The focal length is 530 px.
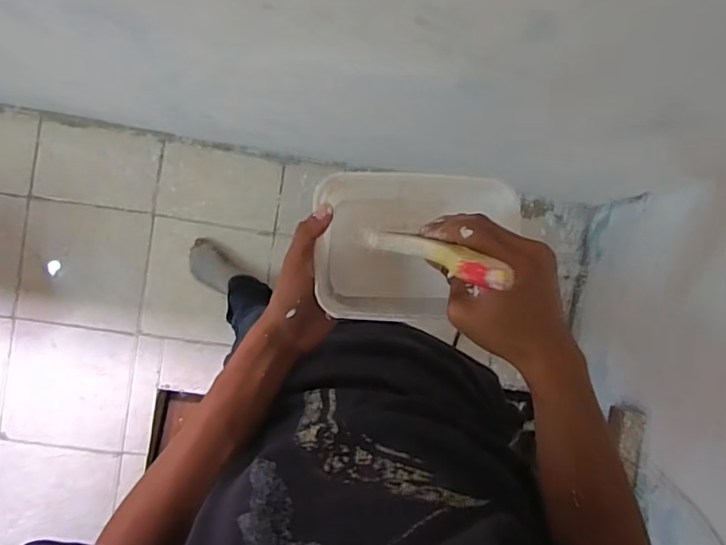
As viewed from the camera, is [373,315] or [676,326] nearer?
[373,315]

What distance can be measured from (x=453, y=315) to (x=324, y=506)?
0.189 m

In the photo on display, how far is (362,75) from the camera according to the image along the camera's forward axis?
796mm

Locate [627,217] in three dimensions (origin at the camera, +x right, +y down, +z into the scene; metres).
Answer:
(0.587, -0.122, 1.178)

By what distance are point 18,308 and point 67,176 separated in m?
0.342

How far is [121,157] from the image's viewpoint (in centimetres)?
130.5

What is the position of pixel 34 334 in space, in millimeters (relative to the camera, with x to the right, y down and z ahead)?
(-810, 153, 1306)

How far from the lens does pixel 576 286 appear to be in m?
1.331

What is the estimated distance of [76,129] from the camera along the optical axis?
1284mm

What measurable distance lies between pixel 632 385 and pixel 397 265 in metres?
0.791

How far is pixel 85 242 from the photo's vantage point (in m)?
1.313

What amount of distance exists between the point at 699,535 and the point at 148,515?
0.864 m

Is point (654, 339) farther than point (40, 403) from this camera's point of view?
No

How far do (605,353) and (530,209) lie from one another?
39.9cm

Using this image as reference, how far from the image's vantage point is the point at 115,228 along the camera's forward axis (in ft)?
4.311

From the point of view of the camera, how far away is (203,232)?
1.347 metres

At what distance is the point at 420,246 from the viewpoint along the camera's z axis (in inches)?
14.55

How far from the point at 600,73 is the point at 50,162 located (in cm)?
122.3

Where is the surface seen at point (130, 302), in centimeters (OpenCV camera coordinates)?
(-57.9, 7.5, 131.9)

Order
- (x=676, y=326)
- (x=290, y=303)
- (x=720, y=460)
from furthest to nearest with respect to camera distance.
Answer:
(x=676, y=326), (x=720, y=460), (x=290, y=303)

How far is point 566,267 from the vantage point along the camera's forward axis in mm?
1365

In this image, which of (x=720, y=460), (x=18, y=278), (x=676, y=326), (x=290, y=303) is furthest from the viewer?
(x=18, y=278)

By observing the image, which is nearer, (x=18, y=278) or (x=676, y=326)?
(x=676, y=326)
